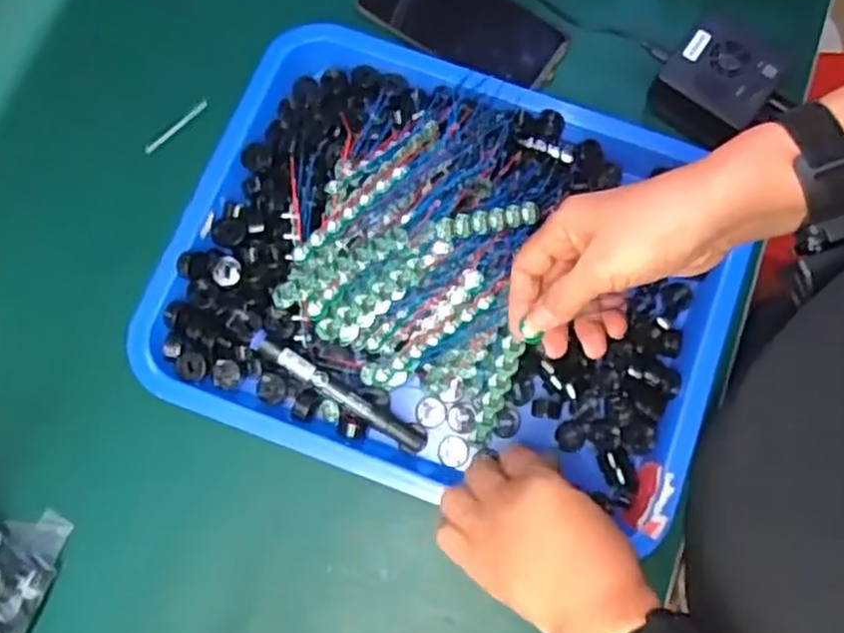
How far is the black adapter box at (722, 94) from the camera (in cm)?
57.1
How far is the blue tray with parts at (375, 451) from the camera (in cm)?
52.6
